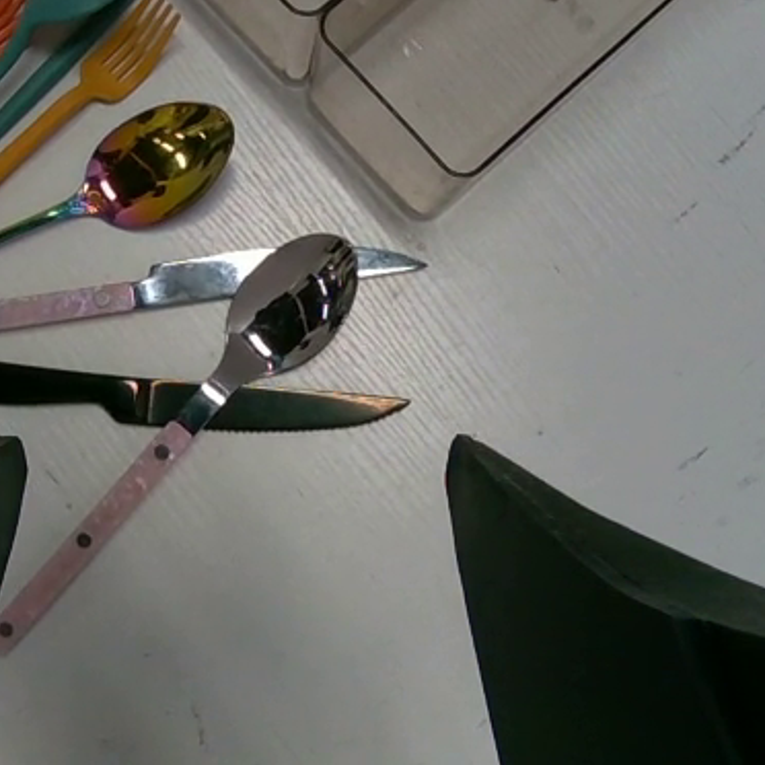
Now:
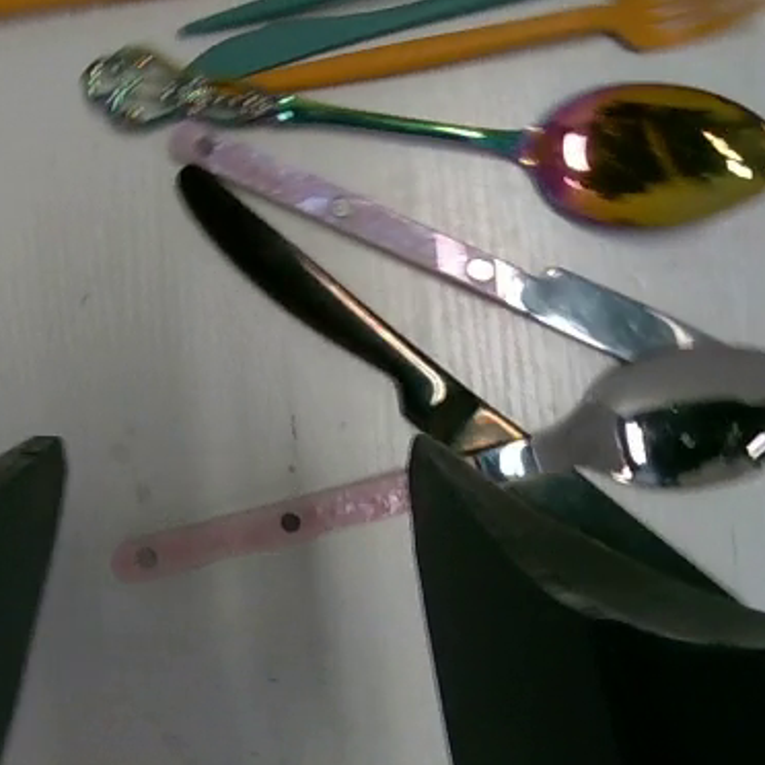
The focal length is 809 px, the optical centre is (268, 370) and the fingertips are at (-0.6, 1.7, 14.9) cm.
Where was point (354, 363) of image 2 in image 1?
[64, 409]
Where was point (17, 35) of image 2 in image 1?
out of view
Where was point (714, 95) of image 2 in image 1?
[174, 104]
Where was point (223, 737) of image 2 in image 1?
[139, 717]
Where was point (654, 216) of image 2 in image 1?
[187, 196]
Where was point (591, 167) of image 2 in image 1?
[124, 192]
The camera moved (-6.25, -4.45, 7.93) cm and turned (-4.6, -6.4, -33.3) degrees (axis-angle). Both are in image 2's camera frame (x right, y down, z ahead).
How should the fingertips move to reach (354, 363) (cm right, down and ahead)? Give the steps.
Same point in image 1: (64, 409)
Lens distortion: small
Corrected for the turn = (64, 409) rotated by (4.6, 6.4, 33.3) degrees = (182, 256)
Parallax in x = 182 - 354 = -172 px
Pixels from centre = 182 - 268 = -86 px
Depth = (focal length × move right - pixels from centre × move ahead) / parallax = (809 × (-6.25) - (-86) × 7.93) / (-172) = (-5056.25 - (-681.98)) / (-172) = -4374.27 / (-172) = 25.4 cm
Right of the camera = (x - centre x) × depth / focal length = (354 - 268) × 25.4 / 809 = 2.7 cm
Down from the camera = (y - centre y) × depth / focal length = (363 - 370) × 25.4 / 809 = -0.2 cm
Offset = (right, down, depth) - fingertips = (2.7, -0.2, 25.4) - (-0.6, 1.7, 14.9) = (3.3, -1.9, 10.5) cm
Between the fingers? no
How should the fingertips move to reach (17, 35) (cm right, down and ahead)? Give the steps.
Same point in image 1: out of view, so can't triangulate
Depth ≈ 26.1 cm
Right of the camera = (x - centre x) × depth / focal length = (17 - 268) × 26.1 / 809 = -8.1 cm
Down from the camera = (y - centre y) × depth / focal length = (35 - 370) × 26.1 / 809 = -10.8 cm
Offset = (right, down, depth) - fingertips = (-8.1, -10.8, 26.1) - (-0.6, 1.7, 14.9) = (-7.5, -12.5, 11.2) cm
Between the fingers? no
